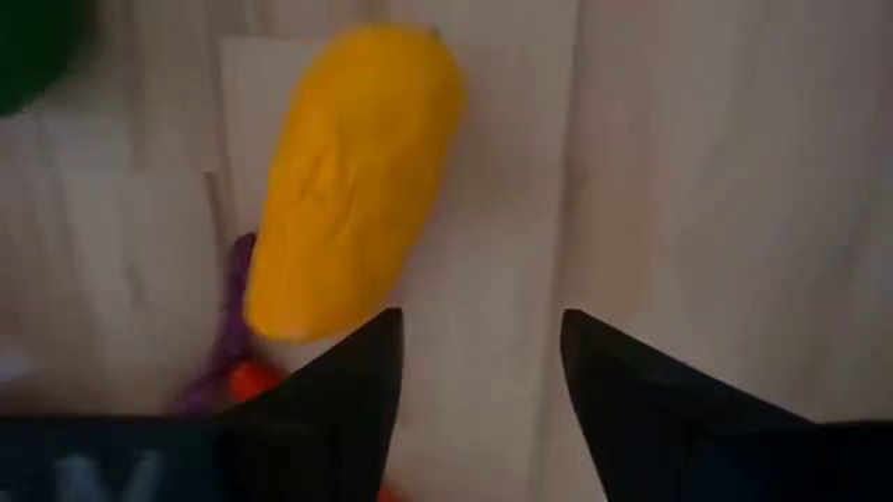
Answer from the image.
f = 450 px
Give an estimate of the overall length of the yellow pepper near 370,126. Roughly is fine.
=> 0.11 meters.
Verify: width of the yellow pepper near 370,126 > 0.07 meters? Yes or no?
=> no
Tell me how far into the scene the yellow pepper near 370,126 sits, measured from the camera. Roughly is fine.
=> It's about 0.14 meters away.
